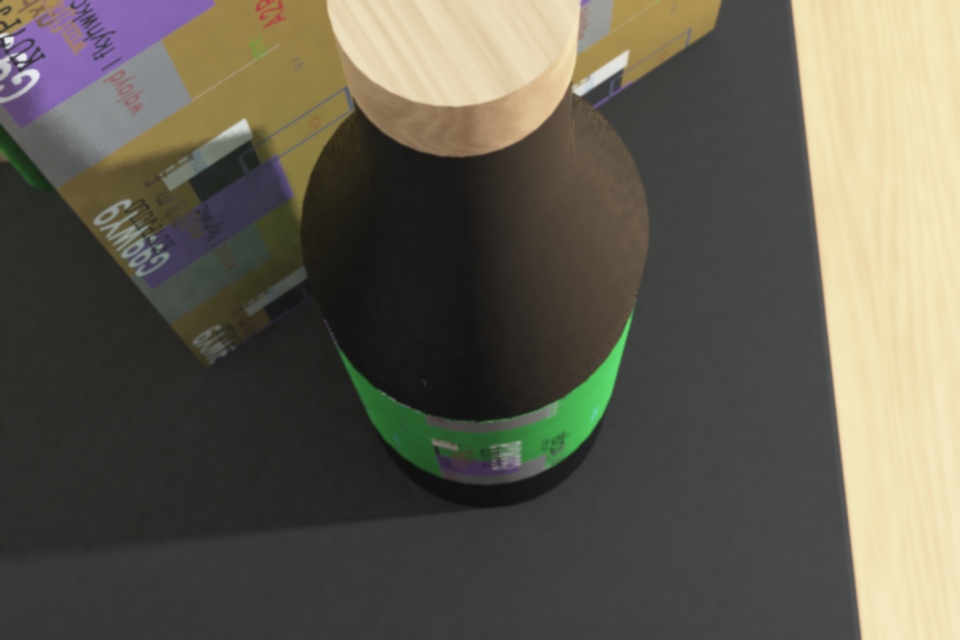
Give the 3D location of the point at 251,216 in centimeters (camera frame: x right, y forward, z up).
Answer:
(-4.8, 35.1, 2.2)

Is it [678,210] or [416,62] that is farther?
[678,210]

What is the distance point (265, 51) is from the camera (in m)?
0.29

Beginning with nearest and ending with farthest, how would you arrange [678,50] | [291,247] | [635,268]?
[635,268]
[291,247]
[678,50]

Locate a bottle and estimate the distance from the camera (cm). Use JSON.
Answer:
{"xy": [474, 242], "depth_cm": 24.0}

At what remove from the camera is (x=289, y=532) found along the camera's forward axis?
410 millimetres

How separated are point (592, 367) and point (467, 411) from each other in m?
0.02

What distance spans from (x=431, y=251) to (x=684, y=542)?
0.606 feet

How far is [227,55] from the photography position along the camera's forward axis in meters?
0.28

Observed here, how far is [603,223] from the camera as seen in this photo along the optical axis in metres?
0.26

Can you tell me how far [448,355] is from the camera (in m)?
0.27

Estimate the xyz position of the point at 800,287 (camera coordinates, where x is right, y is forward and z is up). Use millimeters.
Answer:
(82, 423, 8)

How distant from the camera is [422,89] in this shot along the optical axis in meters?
0.19

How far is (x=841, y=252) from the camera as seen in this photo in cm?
106.6

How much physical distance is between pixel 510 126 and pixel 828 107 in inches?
36.41

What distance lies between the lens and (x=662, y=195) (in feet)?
1.41

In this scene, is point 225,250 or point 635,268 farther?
point 225,250

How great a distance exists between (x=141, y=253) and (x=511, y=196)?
0.13 meters
